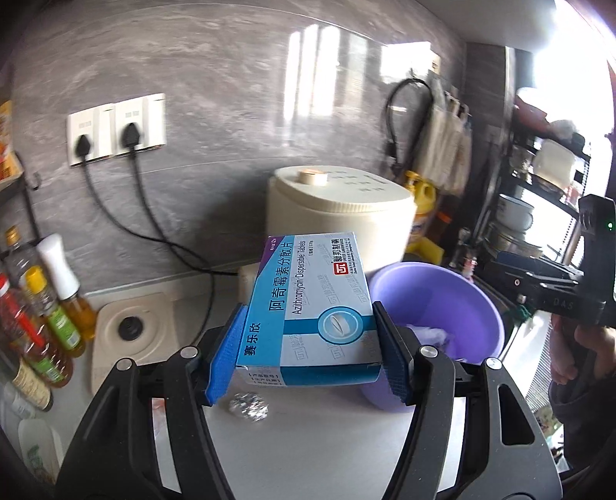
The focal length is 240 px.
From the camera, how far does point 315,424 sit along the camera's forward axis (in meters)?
0.26

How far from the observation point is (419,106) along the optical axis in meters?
0.50

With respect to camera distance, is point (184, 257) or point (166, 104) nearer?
point (166, 104)

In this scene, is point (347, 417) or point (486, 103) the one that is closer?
point (347, 417)

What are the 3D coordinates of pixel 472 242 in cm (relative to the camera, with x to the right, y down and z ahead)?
(55.1, -1.6, 65.0)

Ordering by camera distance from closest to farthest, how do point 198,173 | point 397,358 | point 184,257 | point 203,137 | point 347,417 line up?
point 397,358, point 347,417, point 203,137, point 198,173, point 184,257

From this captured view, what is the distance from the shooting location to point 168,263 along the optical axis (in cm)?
40.0

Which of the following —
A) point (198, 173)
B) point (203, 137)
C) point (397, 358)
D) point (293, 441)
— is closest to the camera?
point (397, 358)

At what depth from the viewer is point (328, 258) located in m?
0.14

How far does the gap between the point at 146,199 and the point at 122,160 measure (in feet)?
0.27

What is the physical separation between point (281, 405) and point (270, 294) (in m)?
0.25

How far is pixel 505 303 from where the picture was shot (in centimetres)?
48.5

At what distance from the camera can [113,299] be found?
13.76 inches

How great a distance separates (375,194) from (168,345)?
1.254ft

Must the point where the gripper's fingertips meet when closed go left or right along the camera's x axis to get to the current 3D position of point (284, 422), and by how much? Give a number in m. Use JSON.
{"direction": "left", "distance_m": 0.030}

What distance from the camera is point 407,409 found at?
0.842ft

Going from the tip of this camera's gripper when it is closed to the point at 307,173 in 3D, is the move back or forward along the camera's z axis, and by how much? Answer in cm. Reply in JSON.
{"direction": "forward", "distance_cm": 16.7}

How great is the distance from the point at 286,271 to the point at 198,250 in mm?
349

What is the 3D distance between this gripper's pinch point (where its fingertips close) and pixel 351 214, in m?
0.15

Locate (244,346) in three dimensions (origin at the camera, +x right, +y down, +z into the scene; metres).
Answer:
(-0.028, 0.044, 0.096)

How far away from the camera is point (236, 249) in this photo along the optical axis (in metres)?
0.47

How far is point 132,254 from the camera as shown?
1.152ft

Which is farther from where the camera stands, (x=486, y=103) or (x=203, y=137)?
(x=486, y=103)

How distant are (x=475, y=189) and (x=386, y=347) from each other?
0.76 m

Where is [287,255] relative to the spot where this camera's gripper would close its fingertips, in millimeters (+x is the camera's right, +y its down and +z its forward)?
(-12, -29, 17)

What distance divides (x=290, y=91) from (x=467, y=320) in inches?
18.86

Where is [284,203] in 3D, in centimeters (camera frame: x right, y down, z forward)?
(-2.9, -5.6, 29.8)
